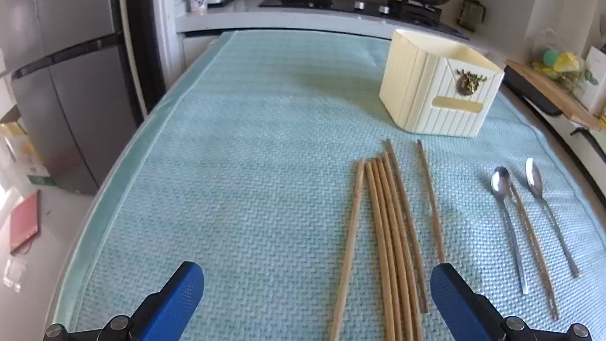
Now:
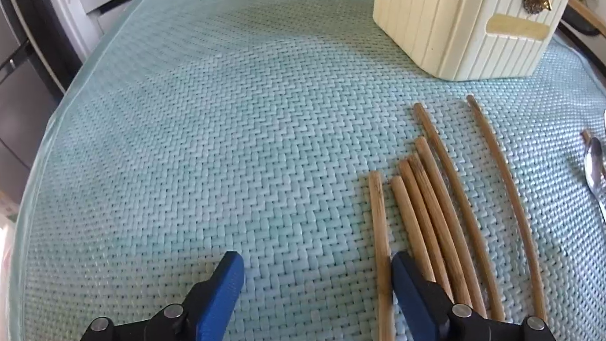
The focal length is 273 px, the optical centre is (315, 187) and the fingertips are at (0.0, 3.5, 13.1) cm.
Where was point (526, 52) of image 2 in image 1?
[465, 120]
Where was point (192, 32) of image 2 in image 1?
[271, 79]
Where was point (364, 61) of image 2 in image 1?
[367, 117]
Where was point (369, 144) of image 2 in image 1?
[359, 151]
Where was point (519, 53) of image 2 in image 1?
[460, 120]
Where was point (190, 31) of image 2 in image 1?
[270, 78]
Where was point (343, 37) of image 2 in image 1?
[359, 103]
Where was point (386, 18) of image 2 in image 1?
[384, 96]
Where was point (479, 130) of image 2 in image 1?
[418, 154]
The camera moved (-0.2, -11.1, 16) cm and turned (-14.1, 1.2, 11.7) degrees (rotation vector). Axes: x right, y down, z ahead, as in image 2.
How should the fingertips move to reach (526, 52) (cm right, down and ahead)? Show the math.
Match in image 1: (465, 120)
Lens distortion: too large to triangulate
Depth ≈ 16.8 cm
Right of the camera ≈ 19.2 cm
Down from the camera ≈ -12.3 cm
From the fingertips = (right, down, depth) - fingertips = (19.2, -12.3, 16.8) - (0.0, 3.5, 13.1) = (19.2, -15.8, 3.7) cm
Between the fingers? no
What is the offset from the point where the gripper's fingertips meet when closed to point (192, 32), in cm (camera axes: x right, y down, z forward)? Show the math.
Match in image 1: (271, 79)
Lens distortion: too large to triangulate
Depth ≈ 23.8 cm
Right of the camera ≈ -13.3 cm
Down from the camera ≈ -16.8 cm
From the fingertips = (right, down, depth) - fingertips = (-13.3, -16.8, 23.8) - (0.0, 3.5, 13.1) = (-13.3, -20.3, 10.7) cm
Between the fingers? no
